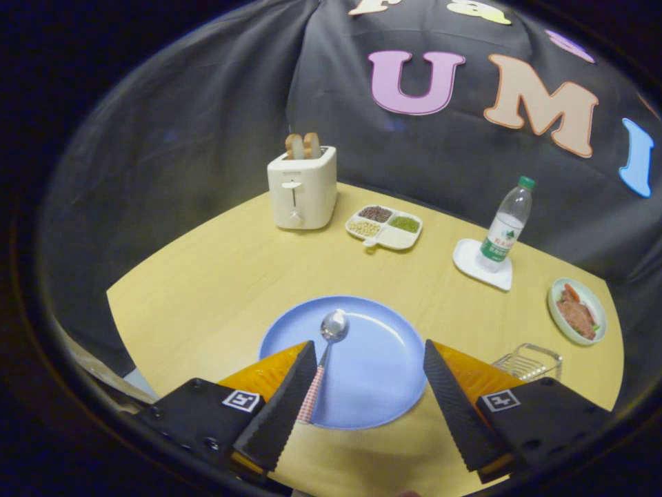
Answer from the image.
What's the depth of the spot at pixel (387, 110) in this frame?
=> The depth is 567 mm.
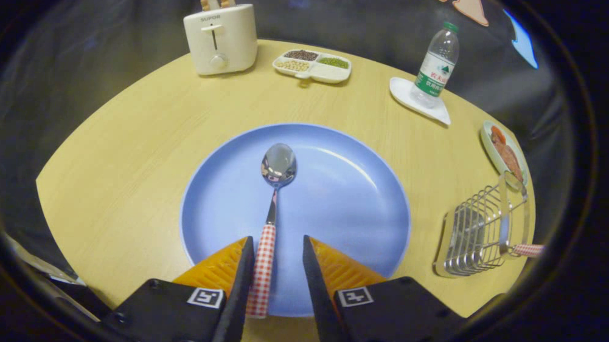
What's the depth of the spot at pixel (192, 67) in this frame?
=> The depth is 378 mm.
